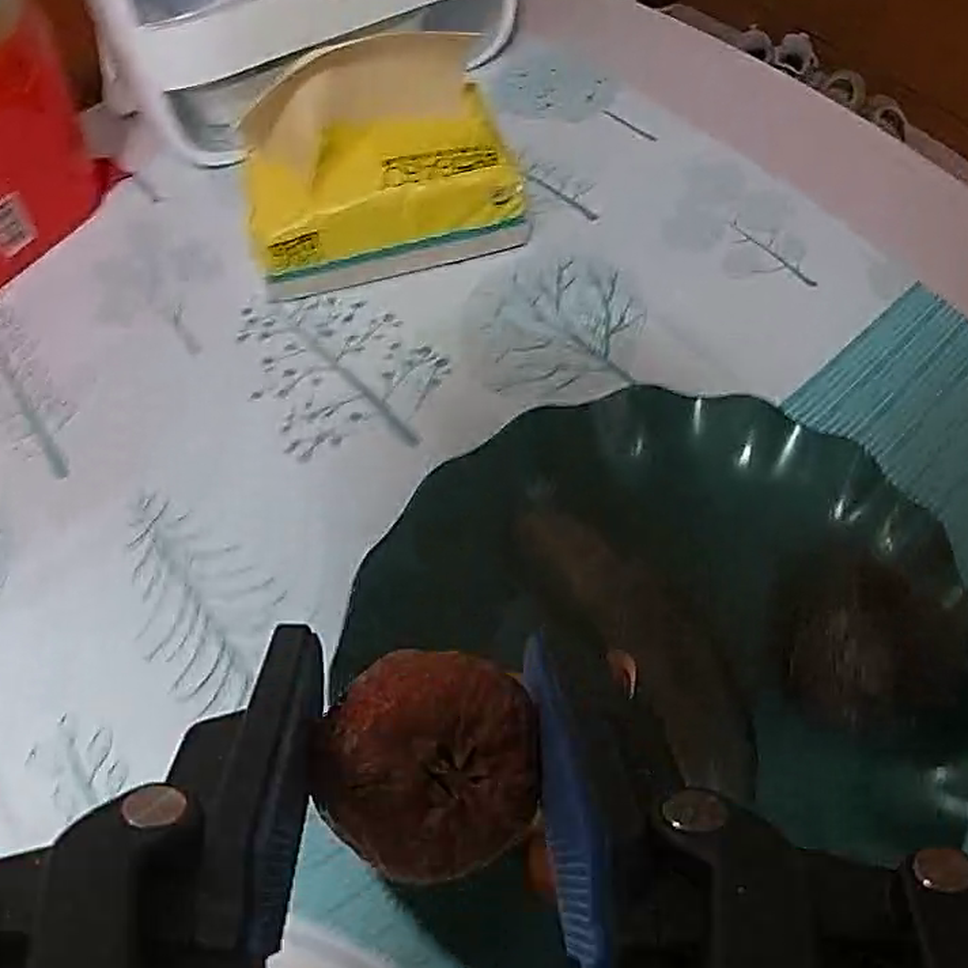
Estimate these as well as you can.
Q: Give an estimate of the distance between the dark green bowl at <736, 498> and the yellow tissue pack at <381, 167>.
(a) 12.0 centimetres
(b) 21.8 centimetres
A: b
Q: Need depth of the wrinkled dark red fruit at <426, 768> from the camera.
(a) 6.2 centimetres
(b) 9.9 centimetres
A: b
Q: Between the yellow tissue pack at <381, 167> and the dark green bowl, which is further from where the shot was taken?
(a) the dark green bowl
(b) the yellow tissue pack
A: b
Q: Before I pick it up, is the yellow tissue pack at <381, 167> wider than 7 centimetres?
(a) Yes
(b) No
A: a
